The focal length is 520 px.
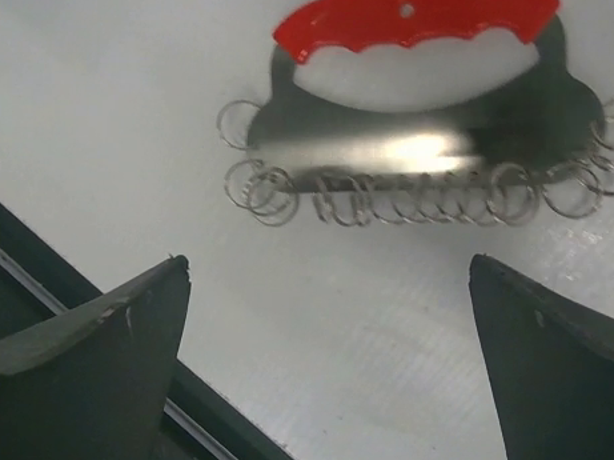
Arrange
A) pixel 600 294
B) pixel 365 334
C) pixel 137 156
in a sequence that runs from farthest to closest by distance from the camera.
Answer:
pixel 137 156 > pixel 365 334 > pixel 600 294

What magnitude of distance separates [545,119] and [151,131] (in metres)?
0.180

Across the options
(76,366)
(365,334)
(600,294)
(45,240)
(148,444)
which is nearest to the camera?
(76,366)

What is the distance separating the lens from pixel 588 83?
19.5 centimetres

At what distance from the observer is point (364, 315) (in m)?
0.239

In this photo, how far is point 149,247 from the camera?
267 mm

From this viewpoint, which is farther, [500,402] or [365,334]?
[365,334]

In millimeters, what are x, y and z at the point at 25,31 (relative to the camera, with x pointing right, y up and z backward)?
(-145, 103, -269)

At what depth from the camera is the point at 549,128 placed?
0.202m

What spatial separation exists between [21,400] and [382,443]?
20.4 centimetres

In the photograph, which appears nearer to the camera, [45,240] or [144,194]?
[144,194]

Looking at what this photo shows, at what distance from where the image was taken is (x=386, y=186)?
22.5cm

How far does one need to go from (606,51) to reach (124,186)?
22.5 centimetres

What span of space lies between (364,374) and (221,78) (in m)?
0.152

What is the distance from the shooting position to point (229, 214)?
25.0cm

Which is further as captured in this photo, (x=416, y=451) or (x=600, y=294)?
(x=416, y=451)

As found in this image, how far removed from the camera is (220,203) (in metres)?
0.251

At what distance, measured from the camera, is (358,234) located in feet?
0.764

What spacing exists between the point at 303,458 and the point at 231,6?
0.716 ft

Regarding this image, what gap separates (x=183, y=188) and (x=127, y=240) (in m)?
0.043

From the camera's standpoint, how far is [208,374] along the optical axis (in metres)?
0.269

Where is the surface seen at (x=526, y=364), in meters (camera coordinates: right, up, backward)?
(0.045, -0.028, -0.106)

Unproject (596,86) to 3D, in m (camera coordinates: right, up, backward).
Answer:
(0.113, 0.056, -0.195)
